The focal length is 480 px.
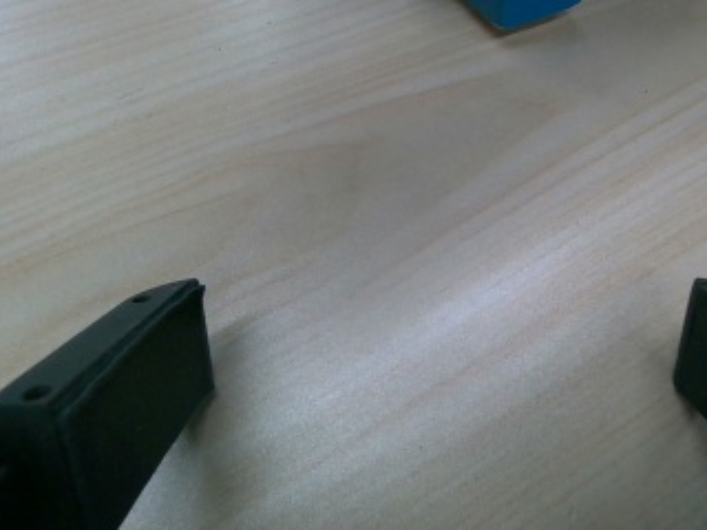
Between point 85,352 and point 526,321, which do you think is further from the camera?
point 526,321

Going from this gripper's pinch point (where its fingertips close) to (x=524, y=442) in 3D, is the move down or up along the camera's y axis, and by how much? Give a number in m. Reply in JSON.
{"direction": "down", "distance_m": 0.027}

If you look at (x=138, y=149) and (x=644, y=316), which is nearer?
(x=644, y=316)

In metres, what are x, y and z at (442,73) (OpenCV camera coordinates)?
(0.026, -0.055, 0.136)

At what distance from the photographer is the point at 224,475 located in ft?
0.307

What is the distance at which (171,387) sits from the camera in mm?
75

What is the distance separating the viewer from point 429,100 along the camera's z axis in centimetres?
13.2

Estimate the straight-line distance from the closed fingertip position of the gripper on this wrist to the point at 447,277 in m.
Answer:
0.007

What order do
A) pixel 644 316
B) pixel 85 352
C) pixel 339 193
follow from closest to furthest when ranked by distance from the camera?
pixel 85 352, pixel 644 316, pixel 339 193

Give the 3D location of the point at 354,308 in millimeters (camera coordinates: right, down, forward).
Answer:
(1, 10, 107)

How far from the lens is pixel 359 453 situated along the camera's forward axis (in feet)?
0.305

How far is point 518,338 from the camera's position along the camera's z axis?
10.0cm

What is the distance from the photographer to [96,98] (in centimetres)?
14.1

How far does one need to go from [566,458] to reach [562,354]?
2.1 centimetres

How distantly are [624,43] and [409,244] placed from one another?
96 millimetres

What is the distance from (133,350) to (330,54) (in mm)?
108

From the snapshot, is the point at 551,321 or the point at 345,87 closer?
the point at 551,321

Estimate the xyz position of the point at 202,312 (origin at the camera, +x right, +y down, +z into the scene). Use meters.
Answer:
(-0.026, 0.008, 0.086)

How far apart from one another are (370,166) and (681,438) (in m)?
0.092

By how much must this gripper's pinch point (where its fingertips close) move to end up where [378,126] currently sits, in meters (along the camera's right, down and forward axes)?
(-0.012, -0.045, 0.017)

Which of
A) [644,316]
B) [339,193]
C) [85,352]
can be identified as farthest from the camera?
[339,193]

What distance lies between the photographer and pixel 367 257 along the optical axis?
0.367 ft

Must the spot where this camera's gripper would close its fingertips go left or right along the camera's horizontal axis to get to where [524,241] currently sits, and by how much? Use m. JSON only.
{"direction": "right", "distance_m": 0.021}

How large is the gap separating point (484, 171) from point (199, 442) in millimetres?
90

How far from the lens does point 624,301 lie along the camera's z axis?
102 millimetres

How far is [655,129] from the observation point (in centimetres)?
12.2

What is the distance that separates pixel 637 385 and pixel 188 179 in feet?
0.377
